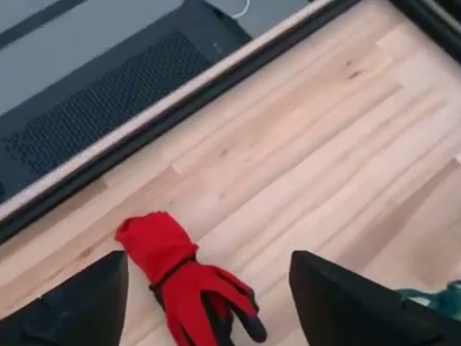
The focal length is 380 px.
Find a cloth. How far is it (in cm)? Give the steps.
Location: (202, 296)
Opposite edges: (164, 309), (228, 272)
Apparent span = √((228 − 164)² + (309 − 272)²) = 74 px
Physical span ≈ 7.6 cm
Depth = focal length × physical span / apparent span = 380 × 7.6 / 74 = 39.0 cm
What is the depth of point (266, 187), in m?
0.47
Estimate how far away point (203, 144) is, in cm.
47.9
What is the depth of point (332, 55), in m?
0.52
